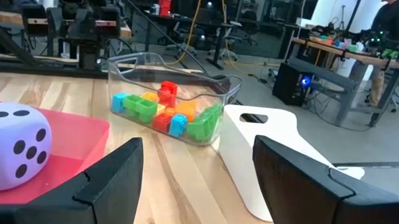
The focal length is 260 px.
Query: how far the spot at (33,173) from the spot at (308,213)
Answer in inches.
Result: 13 in or so.
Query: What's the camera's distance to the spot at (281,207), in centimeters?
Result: It's 9 cm away.
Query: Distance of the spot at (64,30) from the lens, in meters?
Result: 0.47 m or so.
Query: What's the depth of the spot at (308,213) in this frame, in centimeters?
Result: Roughly 7 cm from the viewpoint.
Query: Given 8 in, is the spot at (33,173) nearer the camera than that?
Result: No.
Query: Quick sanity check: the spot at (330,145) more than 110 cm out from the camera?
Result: Yes.
